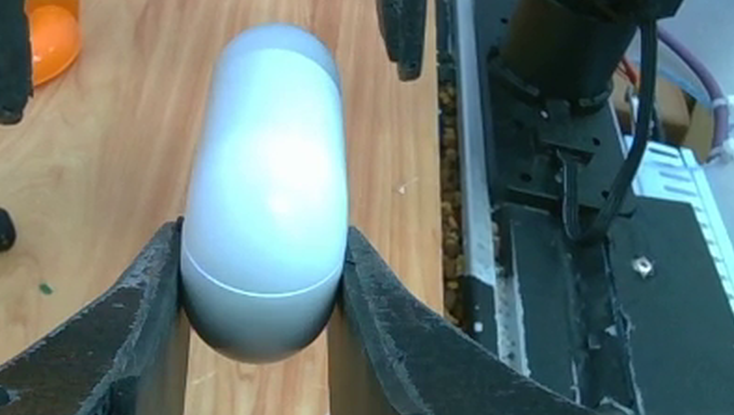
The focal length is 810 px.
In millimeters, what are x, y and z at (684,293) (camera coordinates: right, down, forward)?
(137, 37, 374)

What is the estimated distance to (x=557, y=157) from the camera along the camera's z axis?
0.413 m

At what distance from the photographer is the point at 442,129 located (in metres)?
0.433

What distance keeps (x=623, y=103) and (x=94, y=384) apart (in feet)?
1.483

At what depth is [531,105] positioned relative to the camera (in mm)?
438

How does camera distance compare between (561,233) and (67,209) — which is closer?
(67,209)

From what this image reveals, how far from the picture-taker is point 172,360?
0.092 m

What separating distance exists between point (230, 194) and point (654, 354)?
27.5 cm

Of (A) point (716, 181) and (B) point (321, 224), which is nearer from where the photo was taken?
(B) point (321, 224)

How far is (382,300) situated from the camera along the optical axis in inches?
4.20

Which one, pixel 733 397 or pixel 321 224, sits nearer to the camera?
pixel 321 224

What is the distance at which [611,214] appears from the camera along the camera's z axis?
1.206 feet

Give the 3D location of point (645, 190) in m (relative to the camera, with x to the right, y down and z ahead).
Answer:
(0.138, -0.009, 0.422)

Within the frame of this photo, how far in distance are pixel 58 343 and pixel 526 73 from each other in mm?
378

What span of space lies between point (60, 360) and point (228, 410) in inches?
8.13

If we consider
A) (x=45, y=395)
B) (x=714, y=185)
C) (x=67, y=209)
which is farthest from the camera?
(x=714, y=185)

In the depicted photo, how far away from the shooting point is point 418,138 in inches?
16.18

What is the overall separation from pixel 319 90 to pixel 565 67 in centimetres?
31.6

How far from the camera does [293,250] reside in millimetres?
109

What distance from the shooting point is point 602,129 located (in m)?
0.435

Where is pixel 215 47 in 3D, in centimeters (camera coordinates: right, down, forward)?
(-8.2, -8.6, 42.3)

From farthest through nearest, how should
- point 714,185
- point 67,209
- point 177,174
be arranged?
point 714,185 → point 177,174 → point 67,209
